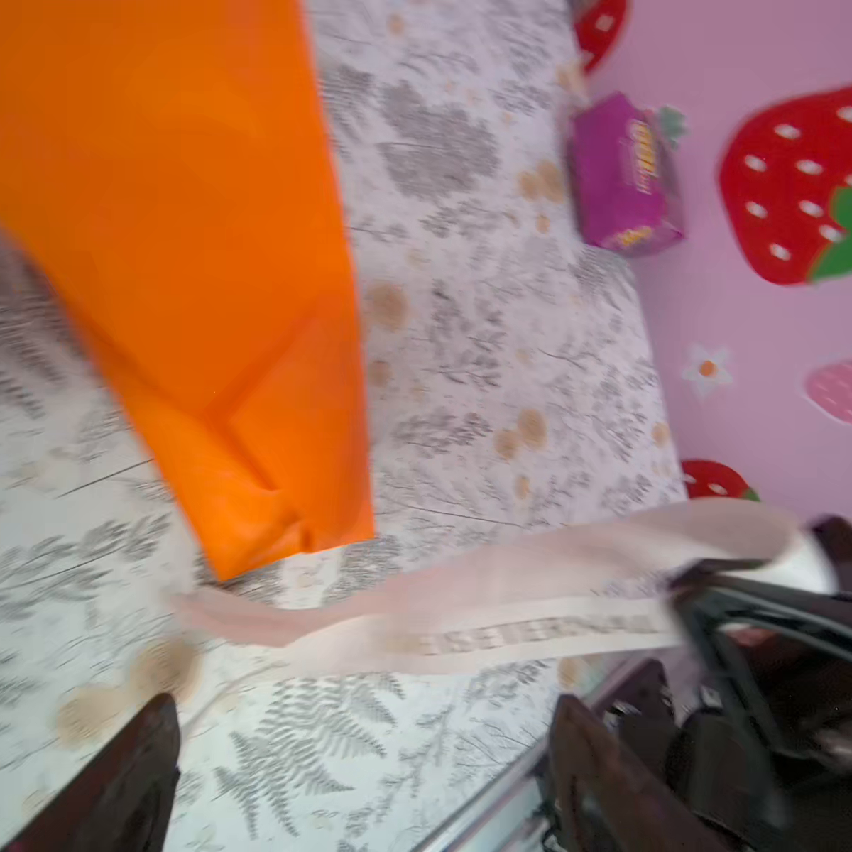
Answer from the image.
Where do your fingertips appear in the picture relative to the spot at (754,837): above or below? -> above
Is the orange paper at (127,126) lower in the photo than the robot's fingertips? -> no
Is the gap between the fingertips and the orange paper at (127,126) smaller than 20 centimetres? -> no
